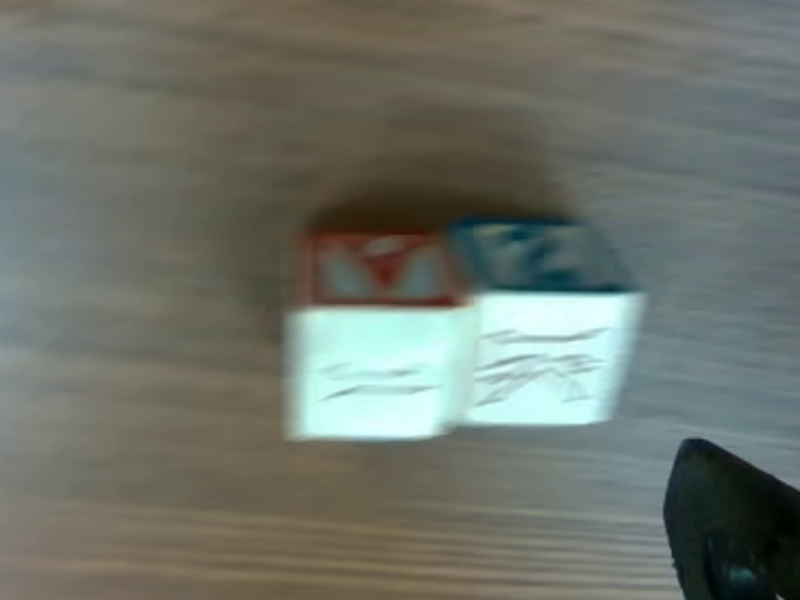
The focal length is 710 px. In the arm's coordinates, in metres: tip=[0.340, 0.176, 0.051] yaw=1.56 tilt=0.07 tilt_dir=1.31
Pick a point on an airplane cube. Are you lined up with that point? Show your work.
Airplane cube: at (559, 303)
Where the gripper would land: (316, 337)
Gap right in the picture ≈ 0.043 m
Gap up in the picture ≈ 0.005 m
Picture right, in the arm's axes = (cos(yaw), sin(yaw)) = (cos(1.56), sin(1.56)) = (0.011, 1.000)
Picture up, in the arm's axes = (-sin(yaw), cos(yaw)) = (-1.000, 0.011)
Move = gap right × picture right + gap up × picture up = 0.043 × (0.011, 1.000) + 0.005 × (-1.000, 0.011) = (-0.005, 0.043) m
Target = tip + move = (0.340, 0.176) + (-0.005, 0.043) = (0.335, 0.219) m
Length of the move = √((-0.005)² + 0.043²) = 0.043 m
Lined up (within 0.02 m)? 0.043 ≥ 0.02, so no
